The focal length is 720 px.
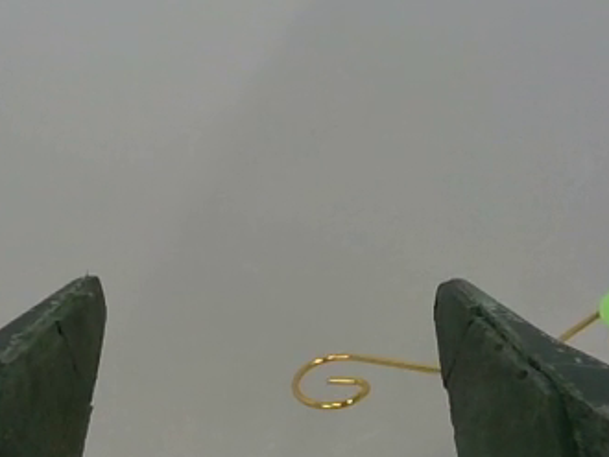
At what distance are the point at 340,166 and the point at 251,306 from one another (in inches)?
5.33

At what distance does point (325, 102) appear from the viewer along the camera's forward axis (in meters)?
0.563

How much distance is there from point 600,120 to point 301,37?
13.32 inches

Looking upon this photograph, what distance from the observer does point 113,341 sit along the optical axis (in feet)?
1.789

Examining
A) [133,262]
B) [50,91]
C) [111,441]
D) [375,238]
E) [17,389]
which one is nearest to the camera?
[17,389]

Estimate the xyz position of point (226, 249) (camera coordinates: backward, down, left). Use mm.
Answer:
(-564, 16, 62)

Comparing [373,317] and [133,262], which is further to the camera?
[373,317]

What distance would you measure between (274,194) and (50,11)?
214 millimetres

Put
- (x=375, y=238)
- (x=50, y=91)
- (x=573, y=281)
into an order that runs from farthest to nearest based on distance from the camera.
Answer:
1. (x=573, y=281)
2. (x=375, y=238)
3. (x=50, y=91)

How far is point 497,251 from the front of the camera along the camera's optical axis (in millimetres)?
699

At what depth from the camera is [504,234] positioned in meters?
0.697

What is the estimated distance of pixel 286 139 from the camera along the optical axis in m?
0.558

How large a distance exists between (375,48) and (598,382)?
1.648ft

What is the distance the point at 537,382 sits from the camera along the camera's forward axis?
9.5 centimetres

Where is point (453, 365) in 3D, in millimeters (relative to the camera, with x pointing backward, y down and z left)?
(-138, 26, -28)

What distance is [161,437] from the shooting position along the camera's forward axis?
0.593 m

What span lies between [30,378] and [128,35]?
409 mm

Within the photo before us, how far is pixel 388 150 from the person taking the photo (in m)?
0.605

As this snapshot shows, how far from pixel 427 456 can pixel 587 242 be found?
0.273 metres

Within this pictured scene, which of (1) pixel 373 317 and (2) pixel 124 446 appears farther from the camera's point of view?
(1) pixel 373 317

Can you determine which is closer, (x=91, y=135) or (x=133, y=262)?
(x=91, y=135)

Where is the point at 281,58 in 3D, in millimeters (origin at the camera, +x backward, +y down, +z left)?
(-534, -127, 18)

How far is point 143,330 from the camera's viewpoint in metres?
0.554
